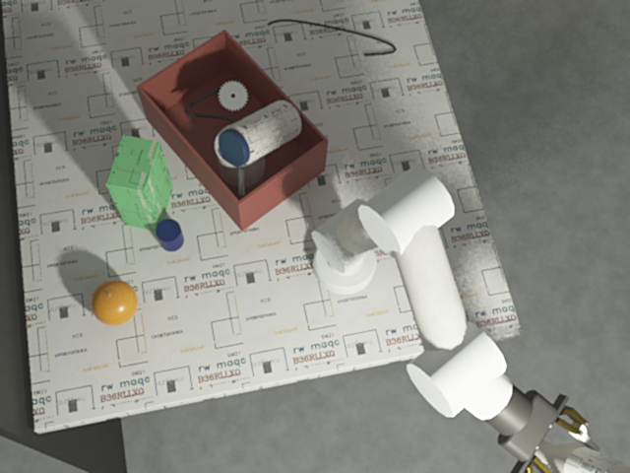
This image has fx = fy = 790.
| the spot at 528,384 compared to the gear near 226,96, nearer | the gear near 226,96 |
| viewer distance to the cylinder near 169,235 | 1.4 m |
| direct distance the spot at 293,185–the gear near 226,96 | 0.2 m |
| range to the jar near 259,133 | 1.3 m |
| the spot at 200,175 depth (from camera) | 1.4 m |
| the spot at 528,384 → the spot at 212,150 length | 1.3 m |
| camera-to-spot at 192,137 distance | 1.5 m |
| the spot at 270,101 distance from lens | 1.5 m |
